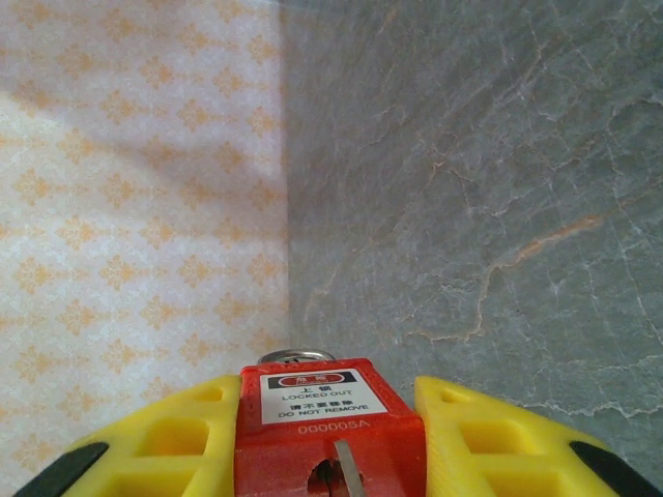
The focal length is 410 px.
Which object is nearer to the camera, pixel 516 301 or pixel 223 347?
pixel 516 301

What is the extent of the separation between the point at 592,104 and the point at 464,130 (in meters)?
0.092

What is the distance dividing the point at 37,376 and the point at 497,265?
0.720m

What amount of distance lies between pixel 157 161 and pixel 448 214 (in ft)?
1.938

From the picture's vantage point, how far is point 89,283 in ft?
2.191

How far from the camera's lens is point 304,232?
0.626 metres

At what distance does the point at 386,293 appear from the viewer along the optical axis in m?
0.378

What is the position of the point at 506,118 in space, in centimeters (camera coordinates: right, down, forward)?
(10.1, -7.5, 23.8)

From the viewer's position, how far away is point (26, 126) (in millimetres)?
640

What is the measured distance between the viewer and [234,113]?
30.01 inches

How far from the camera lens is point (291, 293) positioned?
0.696 meters

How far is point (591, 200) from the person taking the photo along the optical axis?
18.9cm

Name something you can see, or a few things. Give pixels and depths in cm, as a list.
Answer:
- red padlock (326, 425): 7.7 cm
- metal key blade (347, 470): 7.1 cm

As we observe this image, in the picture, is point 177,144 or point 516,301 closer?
point 516,301

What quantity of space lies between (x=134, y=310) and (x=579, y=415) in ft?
2.236

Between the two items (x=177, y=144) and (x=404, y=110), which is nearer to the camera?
(x=404, y=110)

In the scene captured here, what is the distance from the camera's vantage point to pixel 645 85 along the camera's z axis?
16.6 cm

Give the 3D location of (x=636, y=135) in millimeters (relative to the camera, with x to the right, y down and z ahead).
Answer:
(127, -47, 170)
